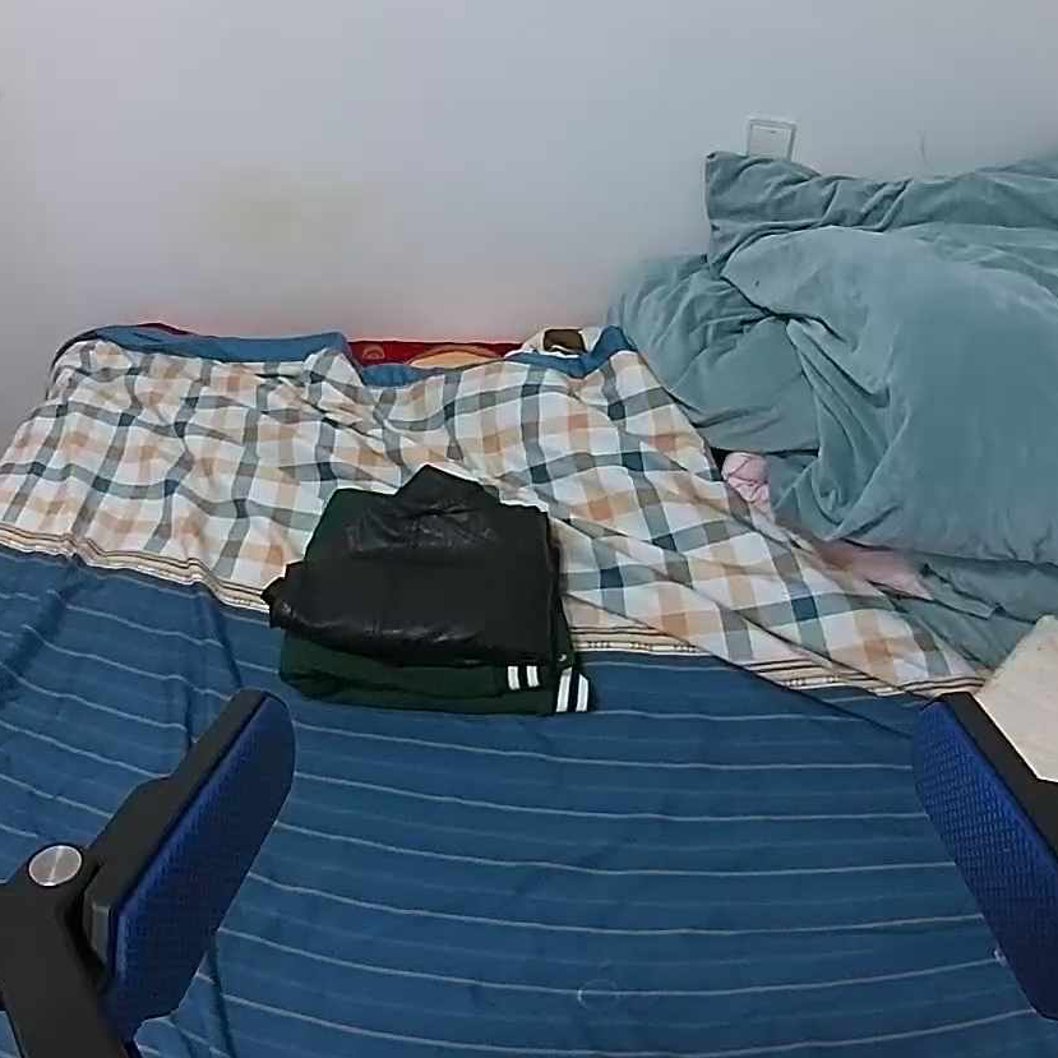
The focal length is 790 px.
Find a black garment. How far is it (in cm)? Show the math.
Location: (416, 567)
Edges: (293, 565), (557, 568)
Size in pixels = √((557 - 293)² + (568 - 565)²) = 264 px
True size ≈ 29.3 cm
Distance from the camera = focal length × true size / size in pixels = 790 × 29.3 / 264 = 87.7 cm
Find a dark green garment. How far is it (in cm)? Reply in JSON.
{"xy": [469, 691], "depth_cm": 76.3}
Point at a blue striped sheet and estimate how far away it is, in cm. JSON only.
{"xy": [609, 900], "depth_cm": 62.6}
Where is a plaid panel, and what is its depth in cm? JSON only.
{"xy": [354, 452], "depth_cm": 105.7}
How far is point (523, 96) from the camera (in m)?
1.067
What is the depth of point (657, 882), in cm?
64.0
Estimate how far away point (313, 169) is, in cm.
111.4
